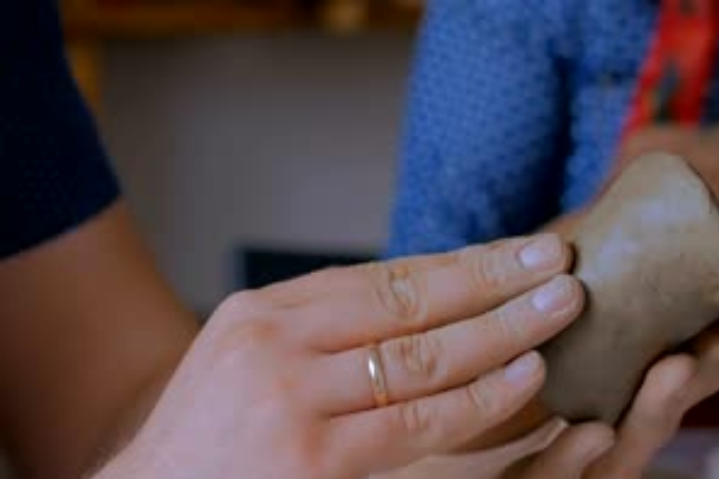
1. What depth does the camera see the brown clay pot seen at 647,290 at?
Approx. 922 millimetres.
